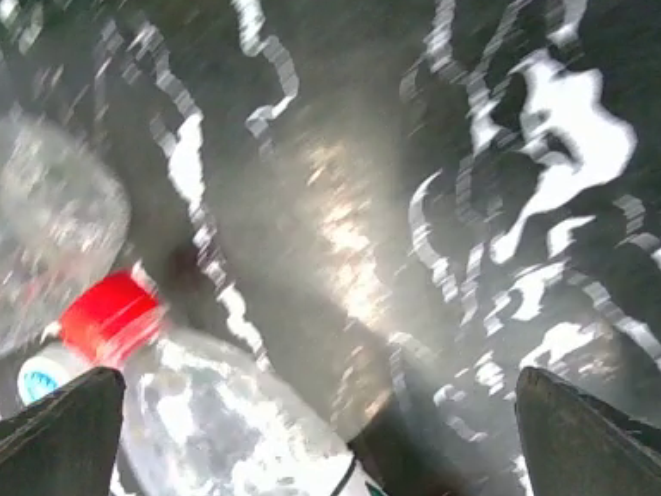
Is the red cap left or right of the robot hand? left
Report the depth value at the red cap. 8.3 inches
